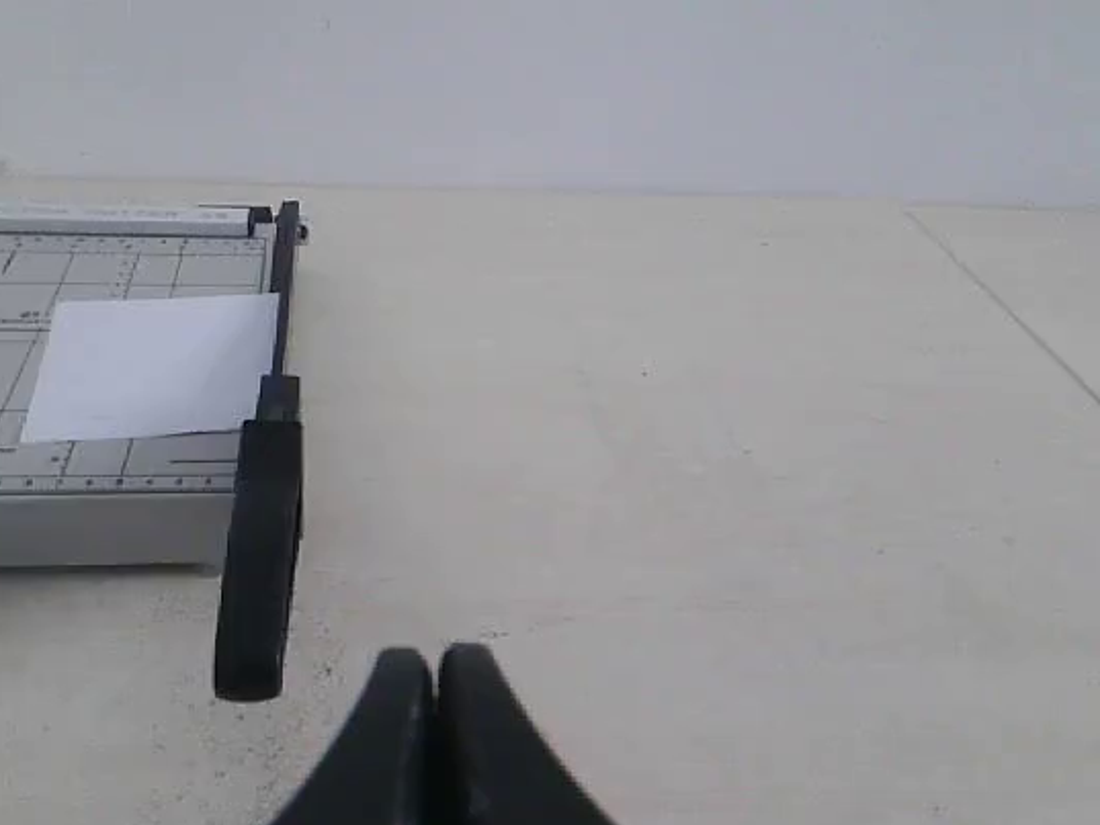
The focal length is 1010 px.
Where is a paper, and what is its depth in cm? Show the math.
Position in the image: (132, 367)
Edges: (39, 372), (268, 363)
Size in the image = sqrt((268 - 39)**2 + (372 - 363)**2) = 229 px
Actual size ~ 9.0 cm
Depth = focal length * actual size / size in the image = 1010 * 9.0 / 229 = 39.7 cm
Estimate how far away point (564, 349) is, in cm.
51.5
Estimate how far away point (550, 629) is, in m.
0.361
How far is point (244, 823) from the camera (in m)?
0.294
